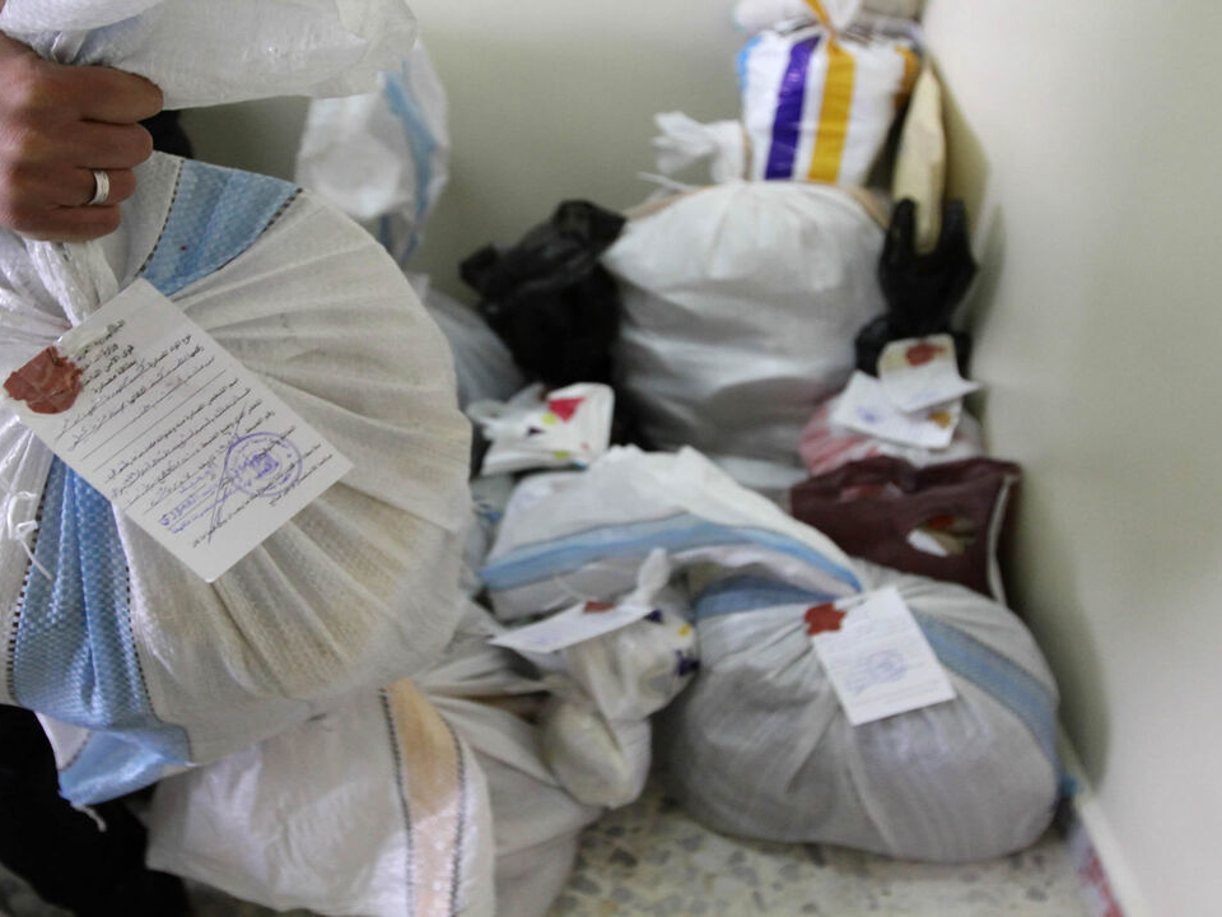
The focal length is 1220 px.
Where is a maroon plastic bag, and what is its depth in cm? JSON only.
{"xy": [915, 516], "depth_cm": 97.9}
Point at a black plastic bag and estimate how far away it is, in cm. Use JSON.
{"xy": [554, 296], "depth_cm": 116.7}
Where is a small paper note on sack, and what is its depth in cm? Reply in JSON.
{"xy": [172, 431], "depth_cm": 57.2}
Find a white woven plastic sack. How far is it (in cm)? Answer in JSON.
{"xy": [91, 562], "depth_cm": 59.9}
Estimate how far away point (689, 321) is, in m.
1.143
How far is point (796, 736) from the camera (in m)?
0.893
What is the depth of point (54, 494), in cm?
59.1
